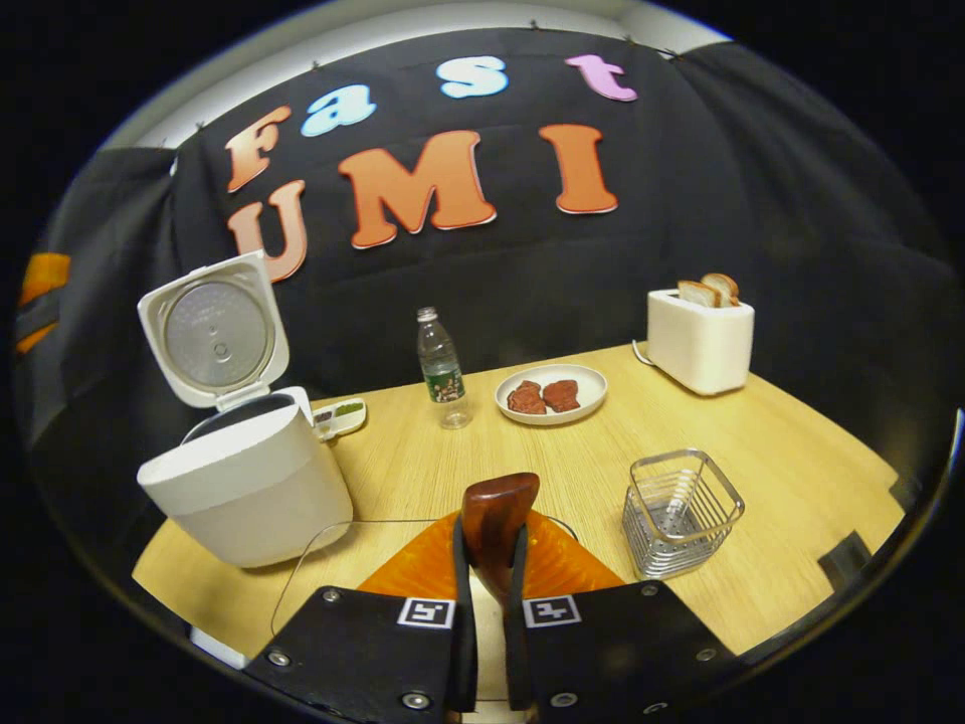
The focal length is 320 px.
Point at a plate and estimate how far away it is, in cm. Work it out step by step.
Location: (591, 383)
Endpoints: (495, 394), (604, 394)
Size in the image = 604 - 495 = 109 px
Actual size: about 20.7 cm
Depth = focal length * actual size / size in the image = 320 * 20.7 / 109 = 60.8 cm
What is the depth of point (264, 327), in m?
0.417
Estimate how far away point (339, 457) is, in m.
0.505
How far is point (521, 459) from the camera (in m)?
0.425
